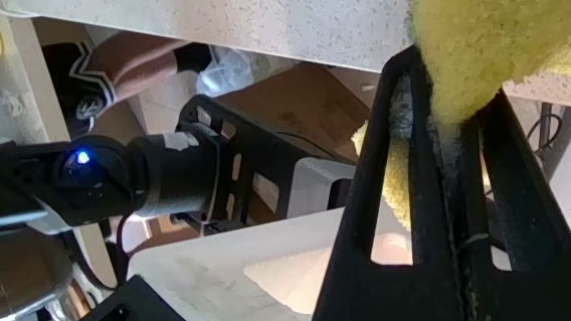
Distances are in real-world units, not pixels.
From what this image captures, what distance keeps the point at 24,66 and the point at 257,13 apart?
860 millimetres

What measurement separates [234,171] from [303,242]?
0.924 ft

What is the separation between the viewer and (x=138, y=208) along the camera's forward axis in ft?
2.20

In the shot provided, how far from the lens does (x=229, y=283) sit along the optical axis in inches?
14.83

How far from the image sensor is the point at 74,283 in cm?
156.5

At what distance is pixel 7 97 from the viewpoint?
1404 millimetres

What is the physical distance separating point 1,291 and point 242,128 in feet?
3.13

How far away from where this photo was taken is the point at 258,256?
1.352 ft

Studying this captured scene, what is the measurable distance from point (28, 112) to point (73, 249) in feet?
1.06

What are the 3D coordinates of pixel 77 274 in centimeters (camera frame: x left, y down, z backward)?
(45.2, 24.6, -154.3)

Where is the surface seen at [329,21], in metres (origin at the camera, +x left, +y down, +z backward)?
(-0.034, -0.106, -0.488)

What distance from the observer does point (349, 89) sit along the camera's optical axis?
1956mm

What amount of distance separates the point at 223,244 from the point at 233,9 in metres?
0.26

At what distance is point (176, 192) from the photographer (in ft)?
2.26

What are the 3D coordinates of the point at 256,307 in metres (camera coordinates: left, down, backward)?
(0.014, 0.077, -0.358)

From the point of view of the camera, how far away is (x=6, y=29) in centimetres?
128.2

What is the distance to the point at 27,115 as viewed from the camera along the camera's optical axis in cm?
136.8
